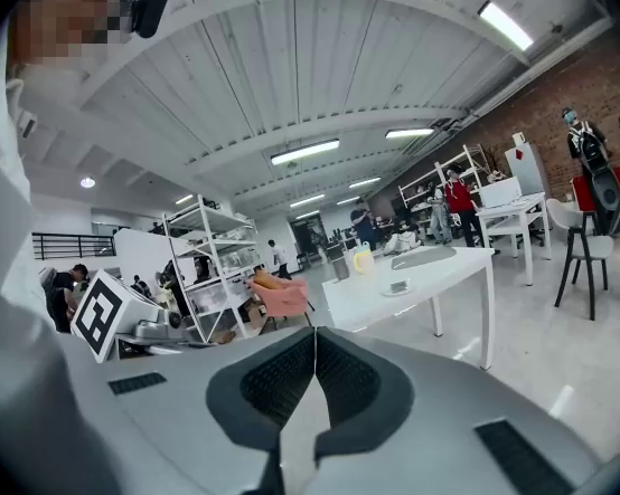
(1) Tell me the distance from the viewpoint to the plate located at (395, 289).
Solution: 58.2 cm
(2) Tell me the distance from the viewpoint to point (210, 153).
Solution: 231.0 cm
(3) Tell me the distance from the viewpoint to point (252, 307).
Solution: 219.5 cm
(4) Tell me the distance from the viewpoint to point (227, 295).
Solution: 175.6 cm
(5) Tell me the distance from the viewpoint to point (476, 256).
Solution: 55.3 cm
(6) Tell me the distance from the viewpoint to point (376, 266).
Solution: 104.5 cm
